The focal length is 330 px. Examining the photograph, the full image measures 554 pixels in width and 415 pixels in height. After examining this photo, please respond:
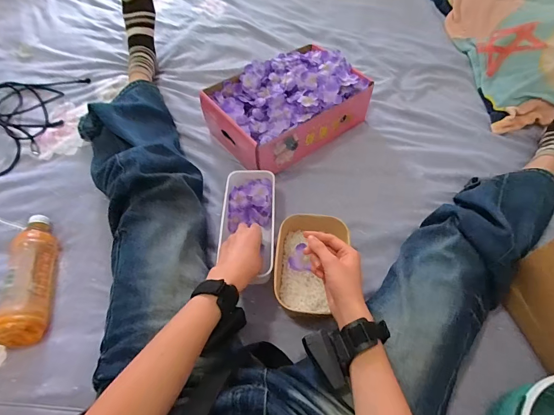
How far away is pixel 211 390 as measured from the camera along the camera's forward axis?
35.7 centimetres

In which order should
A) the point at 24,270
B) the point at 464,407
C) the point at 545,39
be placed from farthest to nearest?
the point at 545,39 > the point at 24,270 > the point at 464,407

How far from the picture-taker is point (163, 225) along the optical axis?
1.757ft

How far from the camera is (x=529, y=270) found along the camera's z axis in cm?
47.8

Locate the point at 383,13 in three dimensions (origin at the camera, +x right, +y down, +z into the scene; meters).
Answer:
(0.360, -0.651, 1.085)

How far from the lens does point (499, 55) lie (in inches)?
32.83

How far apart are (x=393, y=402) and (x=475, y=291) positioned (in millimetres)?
222

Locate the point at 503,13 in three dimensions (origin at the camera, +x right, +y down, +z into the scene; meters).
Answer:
(0.649, -0.556, 0.901)

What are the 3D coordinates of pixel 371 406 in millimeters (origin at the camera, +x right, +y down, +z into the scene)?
(103, 216, 352)

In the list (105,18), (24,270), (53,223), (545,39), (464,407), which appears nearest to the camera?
(464,407)

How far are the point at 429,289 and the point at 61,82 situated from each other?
36.93 inches

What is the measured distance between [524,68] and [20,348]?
1.17m

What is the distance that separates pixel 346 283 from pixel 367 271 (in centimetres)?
15.7

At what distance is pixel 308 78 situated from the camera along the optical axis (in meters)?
0.67

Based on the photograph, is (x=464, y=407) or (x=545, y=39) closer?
(x=464, y=407)

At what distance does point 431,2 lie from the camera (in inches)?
41.81

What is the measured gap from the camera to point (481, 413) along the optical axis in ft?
1.48

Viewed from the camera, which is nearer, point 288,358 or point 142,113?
point 288,358

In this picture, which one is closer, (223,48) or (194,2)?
(223,48)

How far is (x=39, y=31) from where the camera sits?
0.96 metres

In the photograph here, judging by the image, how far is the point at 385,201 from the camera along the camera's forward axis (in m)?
0.67

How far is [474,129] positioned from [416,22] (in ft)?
1.62

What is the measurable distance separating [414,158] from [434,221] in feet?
0.78
